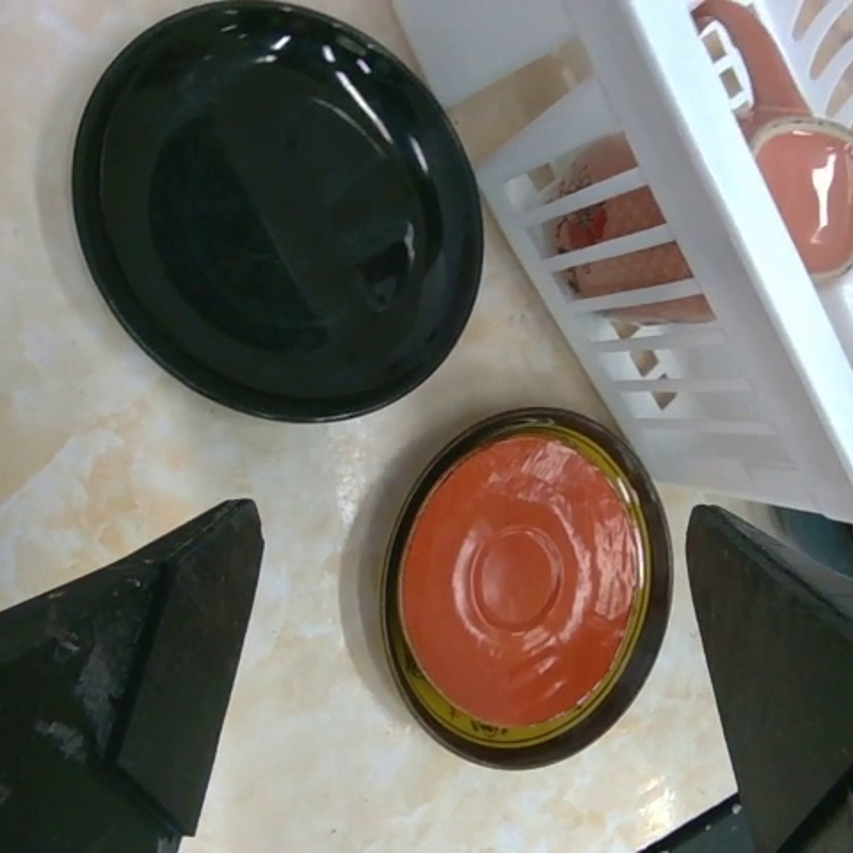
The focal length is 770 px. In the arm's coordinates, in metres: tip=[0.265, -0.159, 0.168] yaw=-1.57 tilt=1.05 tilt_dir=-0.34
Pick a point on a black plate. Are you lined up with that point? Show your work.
Black plate: pixel (279, 203)
Where the gripper would land if it went straight down: (253, 509)
Gap right in the image ≈ 0.002 m
Gap up in the image ≈ 0.111 m
Image right, in the arm's axes = (cos(yaw), sin(yaw)) = (cos(-1.57), sin(-1.57)) = (0.001, -1.000)
Image up, in the arm's axes = (-sin(yaw), cos(yaw)) = (1.000, 0.001)
Move = gap right × image right + gap up × image up = 0.002 × (0.001, -1.000) + 0.111 × (1.000, 0.001) = (0.111, -0.002) m
Target = tip + move = (0.265, -0.159) + (0.111, -0.002) = (0.376, -0.161) m
Length of the move = √(0.111² + (-0.002)²) = 0.111 m
Lined up (within 0.02 m)? 0.111 ≥ 0.02, so no
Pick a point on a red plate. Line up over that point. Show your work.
Red plate: pixel (519, 585)
Where the gripper would land if it went straight down: (253, 509)
Gap right in the image ≈ 0.108 m
Gap up in the image ≈ -0.031 m
Image right, in the arm's axes = (cos(yaw), sin(yaw)) = (cos(-1.57), sin(-1.57)) = (0.001, -1.000)
Image up, in the arm's axes = (-sin(yaw), cos(yaw)) = (1.000, 0.001)
Move = gap right × image right + gap up × image up = 0.108 × (0.001, -1.000) + (-0.031) × (1.000, 0.001) = (-0.031, -0.108) m
Target = tip + move = (0.265, -0.159) + (-0.031, -0.108) = (0.234, -0.267) m
Length of the move = √((-0.031)² + (-0.108)²) = 0.112 m
Lined up before moving (within 0.02 m)? 0.112 ≥ 0.02, so no
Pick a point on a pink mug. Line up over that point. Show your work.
Pink mug: pixel (807, 150)
Where the gripper would land if it went straight down: (253, 509)
Gap right in the image ≈ 0.124 m
Gap up in the image ≈ 0.110 m
Image right, in the arm's axes = (cos(yaw), sin(yaw)) = (cos(-1.57), sin(-1.57)) = (0.001, -1.000)
Image up, in the arm's axes = (-sin(yaw), cos(yaw)) = (1.000, 0.001)
Move = gap right × image right + gap up × image up = 0.124 × (0.001, -1.000) + 0.110 × (1.000, 0.001) = (0.110, -0.124) m
Target = tip + move = (0.265, -0.159) + (0.110, -0.124) = (0.375, -0.283) m
Length of the move = √(0.110² + (-0.124)²) = 0.166 m
Lined up before moving (within 0.02 m)? 0.166 ≥ 0.02, so no
